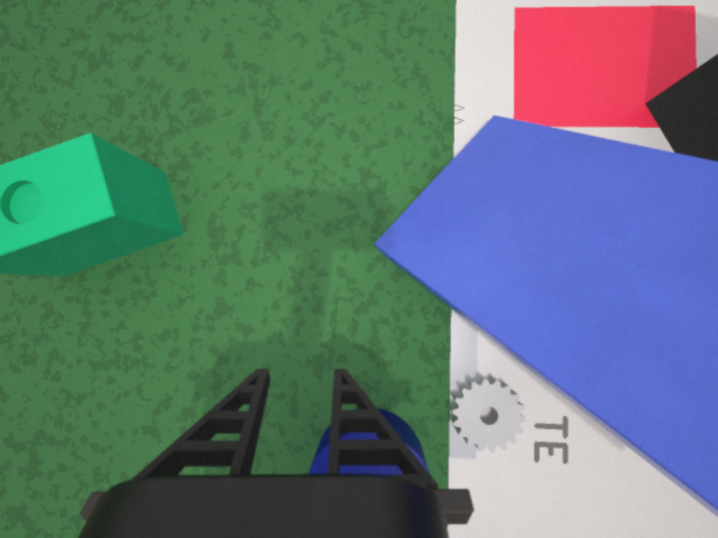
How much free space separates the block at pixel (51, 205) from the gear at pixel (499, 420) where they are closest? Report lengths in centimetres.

17 cm.

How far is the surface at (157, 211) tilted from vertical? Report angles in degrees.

0 deg.

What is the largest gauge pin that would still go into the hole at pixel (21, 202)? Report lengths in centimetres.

2 cm.

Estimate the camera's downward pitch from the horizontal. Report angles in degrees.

86 deg.

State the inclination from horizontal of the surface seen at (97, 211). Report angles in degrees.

0 deg.

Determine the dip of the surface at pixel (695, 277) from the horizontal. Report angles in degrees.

40 deg.

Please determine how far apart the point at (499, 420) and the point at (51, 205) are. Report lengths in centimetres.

22 cm.

